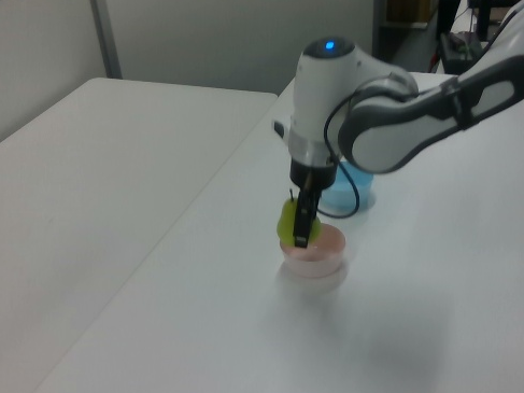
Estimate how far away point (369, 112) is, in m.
0.836
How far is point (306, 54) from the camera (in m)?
0.894
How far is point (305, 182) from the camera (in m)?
1.019
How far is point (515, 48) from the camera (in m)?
0.775
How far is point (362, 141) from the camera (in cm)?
84.1
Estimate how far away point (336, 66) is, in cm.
87.6
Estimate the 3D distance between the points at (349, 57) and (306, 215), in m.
0.256
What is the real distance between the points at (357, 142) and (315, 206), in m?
0.231
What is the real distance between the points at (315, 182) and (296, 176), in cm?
3.2
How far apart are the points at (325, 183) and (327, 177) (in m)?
0.012
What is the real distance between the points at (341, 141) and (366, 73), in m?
0.107
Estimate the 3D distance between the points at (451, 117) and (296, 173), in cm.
28.0
